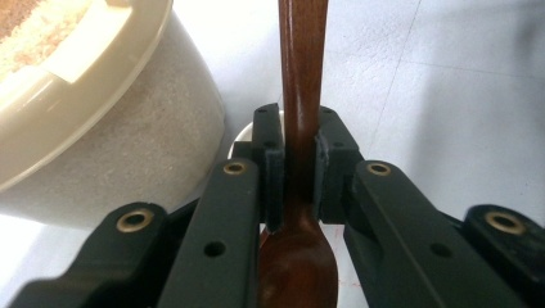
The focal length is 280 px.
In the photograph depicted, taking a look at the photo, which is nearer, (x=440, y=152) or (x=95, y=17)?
(x=95, y=17)

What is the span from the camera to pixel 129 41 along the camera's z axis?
11.9 centimetres

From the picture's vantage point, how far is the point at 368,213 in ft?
0.236

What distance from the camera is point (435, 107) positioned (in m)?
0.220

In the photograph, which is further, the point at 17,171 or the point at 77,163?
the point at 77,163

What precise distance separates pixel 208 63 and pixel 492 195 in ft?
0.931

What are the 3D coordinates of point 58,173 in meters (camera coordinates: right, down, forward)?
(-0.105, 0.010, 0.135)

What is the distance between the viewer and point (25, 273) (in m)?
0.248

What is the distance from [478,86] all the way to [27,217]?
32.5cm

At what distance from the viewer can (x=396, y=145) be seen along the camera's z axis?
0.214 meters

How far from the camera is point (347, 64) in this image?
0.261 metres

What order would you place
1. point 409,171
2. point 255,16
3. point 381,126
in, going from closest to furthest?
point 409,171, point 381,126, point 255,16

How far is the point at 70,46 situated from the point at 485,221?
155 millimetres

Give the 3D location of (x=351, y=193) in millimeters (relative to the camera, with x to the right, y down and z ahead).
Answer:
(23, 12, 83)

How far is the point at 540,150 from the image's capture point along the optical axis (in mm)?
187

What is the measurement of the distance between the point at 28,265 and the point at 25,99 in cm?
23.3

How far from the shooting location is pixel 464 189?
188 mm

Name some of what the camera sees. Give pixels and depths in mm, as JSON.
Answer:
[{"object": "dark wooden spoon", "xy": [302, 63], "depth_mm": 90}]
